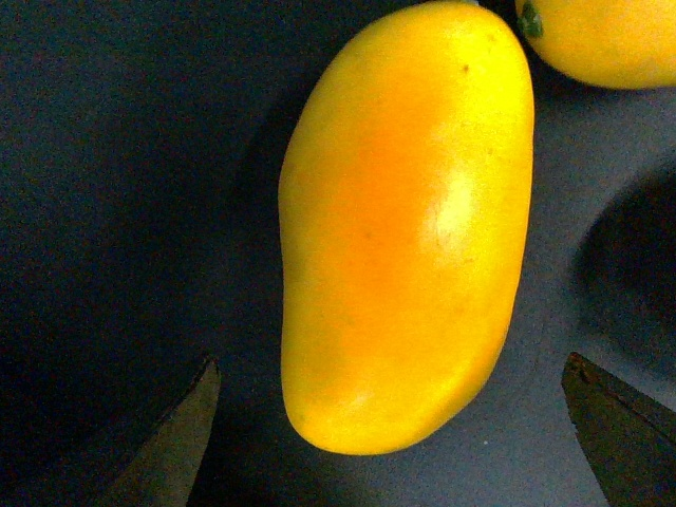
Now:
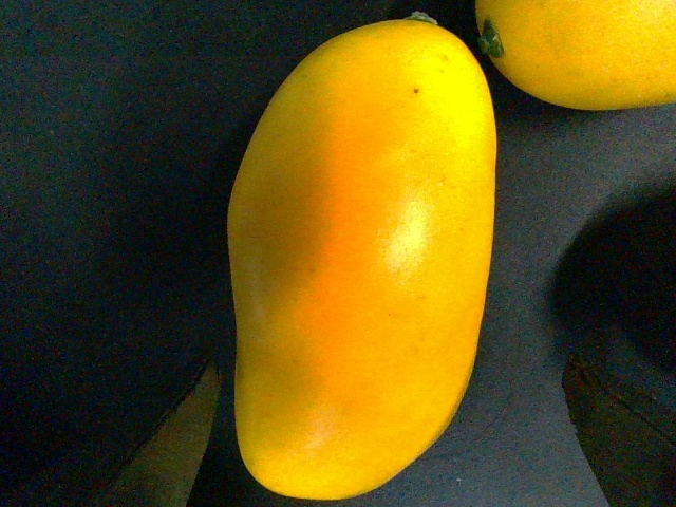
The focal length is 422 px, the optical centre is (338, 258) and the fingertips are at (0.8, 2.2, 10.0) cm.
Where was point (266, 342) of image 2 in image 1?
[318, 303]
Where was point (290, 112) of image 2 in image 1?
[342, 89]
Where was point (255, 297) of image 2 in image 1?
[307, 261]
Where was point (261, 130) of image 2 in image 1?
[311, 105]
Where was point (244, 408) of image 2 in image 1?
[292, 366]
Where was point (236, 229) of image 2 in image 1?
[289, 202]
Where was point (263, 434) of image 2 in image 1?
[311, 390]
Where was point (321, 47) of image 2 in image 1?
[370, 26]
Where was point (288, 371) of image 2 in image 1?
[340, 329]
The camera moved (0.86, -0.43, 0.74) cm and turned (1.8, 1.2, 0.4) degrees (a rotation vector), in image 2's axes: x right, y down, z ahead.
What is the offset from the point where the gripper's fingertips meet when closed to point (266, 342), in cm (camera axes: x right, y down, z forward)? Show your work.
In image 1: (318, 303)
Lens distortion: small
Corrected for the turn = (318, 303) rotated by (-1.8, -1.2, -0.4) degrees = (309, 317)
Shift in x = 309 − 266 = 43 px
Pixels from centre = 309 − 338 = -29 px
Depth = (focal length × move right − pixels from centre × move ahead) / shift = (422 × 0.86 − (-29) × 0.74) / 43 = (362.92 − (-21.46)) / 43 = 384.38 / 43 = 8.9 cm
Right of the camera = (x − centre x) × depth / focal length = (266 − 338) × 8.9 / 422 = -1.5 cm
Down from the camera = (y − centre y) × depth / focal length = (342 − 258) × 8.9 / 422 = 1.8 cm
From the fingertips = (right, down, depth) − fingertips = (-1.5, 1.8, 8.9) − (0.8, 2.2, 10.0) = (-2.3, -0.4, -1.1) cm
Between the fingers? maybe
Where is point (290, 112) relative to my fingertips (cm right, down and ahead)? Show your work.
In image 1: (342, 89)
Lens distortion: small
Corrected for the turn = (342, 89) rotated by (-1.8, -1.2, -0.4) degrees = (332, 104)
Shift in x = 332 − 290 = 42 px
Pixels from centre = 332 − 338 = -6 px
Depth = (focal length × move right − pixels from centre × move ahead) / shift = (422 × 0.86 − (-6) × 0.74) / 42 = (362.92 − (-4.44)) / 42 = 367.36 / 42 = 8.7 cm
Right of the camera = (x − centre x) × depth / focal length = (290 − 338) × 8.7 / 422 = -1.0 cm
Down from the camera = (y − centre y) × depth / focal length = (112 − 258) × 8.7 / 422 = -3.0 cm
From the fingertips = (right, down, depth) − fingertips = (-1.0, -3.0, 8.7) − (0.8, 2.2, 10.0) = (-1.8, -5.2, -1.3) cm
Between the fingers? no
